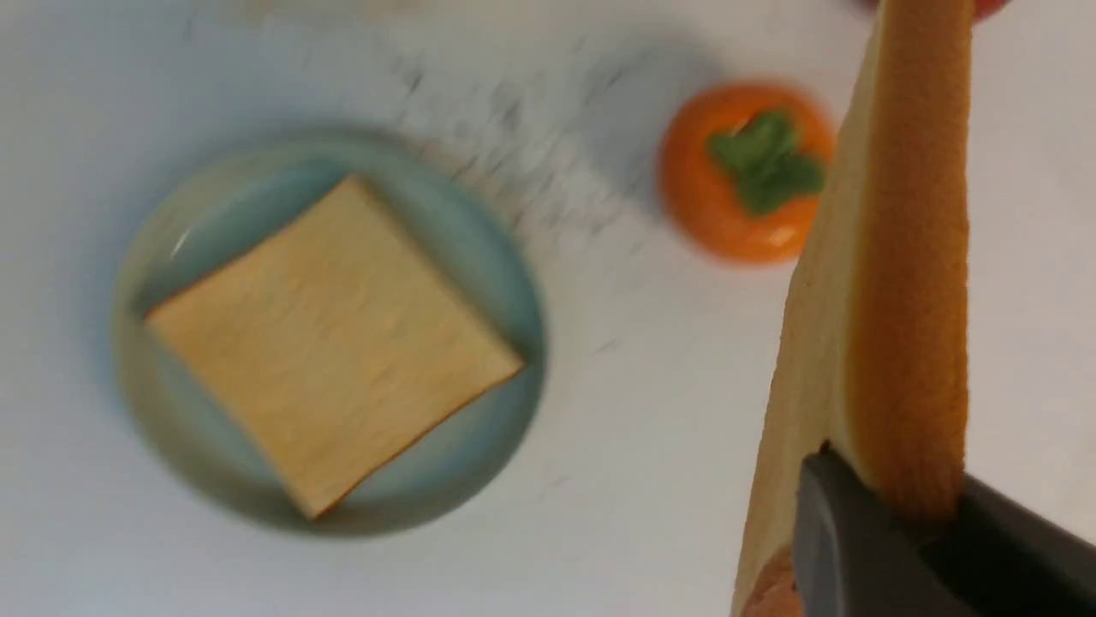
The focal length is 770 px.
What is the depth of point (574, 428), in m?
0.360
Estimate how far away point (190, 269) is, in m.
0.352
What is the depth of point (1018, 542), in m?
0.084
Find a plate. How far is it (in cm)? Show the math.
Position in the image: (237, 202)
Opposite edges: (126, 400), (531, 278)
Size in the image = sqrt((531 - 126)^2 + (400 - 278)^2) = 423 px
Real size: about 18.5 cm
Depth = focal length * real size / size in the image = 770 * 18.5 / 423 = 33.7 cm
